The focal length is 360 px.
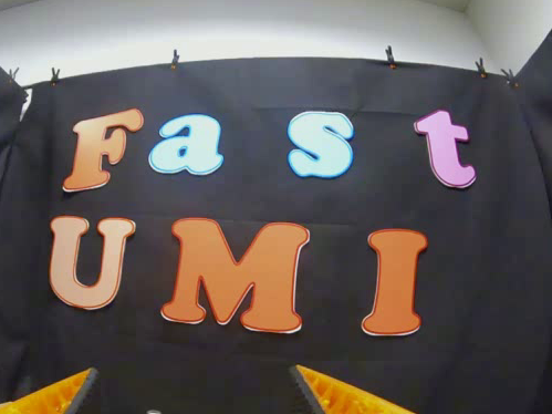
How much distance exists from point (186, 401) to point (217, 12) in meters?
2.743

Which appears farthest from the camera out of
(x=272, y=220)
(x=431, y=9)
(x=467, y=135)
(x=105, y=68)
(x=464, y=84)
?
(x=431, y=9)

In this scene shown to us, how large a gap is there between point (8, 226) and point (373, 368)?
1315 mm

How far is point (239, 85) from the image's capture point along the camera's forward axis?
1291 mm

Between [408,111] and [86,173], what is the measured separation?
1.172 metres

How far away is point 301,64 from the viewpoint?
4.457 ft

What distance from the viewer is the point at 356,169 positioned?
1.084 m

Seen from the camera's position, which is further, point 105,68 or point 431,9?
point 431,9

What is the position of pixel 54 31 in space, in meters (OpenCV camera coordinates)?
(-1.698, -1.712, 2.237)

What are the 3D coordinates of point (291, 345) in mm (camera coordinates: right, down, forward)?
(52, 397, 855)

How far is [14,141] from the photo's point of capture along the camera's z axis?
122.9 centimetres

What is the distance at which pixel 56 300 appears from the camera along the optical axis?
0.955 meters

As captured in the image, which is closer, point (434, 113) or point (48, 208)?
point (48, 208)

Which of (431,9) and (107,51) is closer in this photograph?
(107,51)

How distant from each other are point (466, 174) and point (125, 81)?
1.369 m

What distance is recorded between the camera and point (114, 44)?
2.163m

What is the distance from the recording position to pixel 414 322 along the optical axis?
0.879 m

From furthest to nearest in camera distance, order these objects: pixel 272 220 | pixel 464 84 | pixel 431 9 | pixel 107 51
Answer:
1. pixel 431 9
2. pixel 107 51
3. pixel 464 84
4. pixel 272 220

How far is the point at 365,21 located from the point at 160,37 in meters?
1.538

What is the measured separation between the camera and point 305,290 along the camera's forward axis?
916 millimetres

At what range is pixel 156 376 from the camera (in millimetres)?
833

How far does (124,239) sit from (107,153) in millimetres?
396

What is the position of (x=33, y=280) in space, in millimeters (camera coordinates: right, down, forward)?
(-796, 281, 991)
